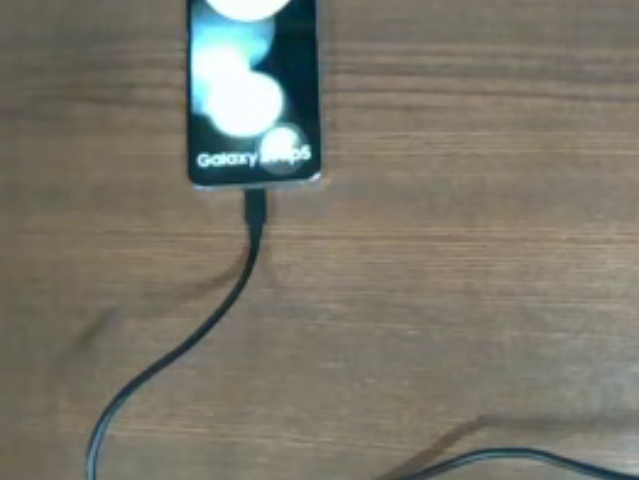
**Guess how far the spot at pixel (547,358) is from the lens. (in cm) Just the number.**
38.0

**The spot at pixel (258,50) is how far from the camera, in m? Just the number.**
0.425

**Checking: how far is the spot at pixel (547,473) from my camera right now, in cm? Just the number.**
37.1

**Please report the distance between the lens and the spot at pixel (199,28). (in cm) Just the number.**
43.3

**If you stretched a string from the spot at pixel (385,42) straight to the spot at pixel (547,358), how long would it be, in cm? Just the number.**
18.2

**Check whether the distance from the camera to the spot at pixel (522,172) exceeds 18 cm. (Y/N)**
Y

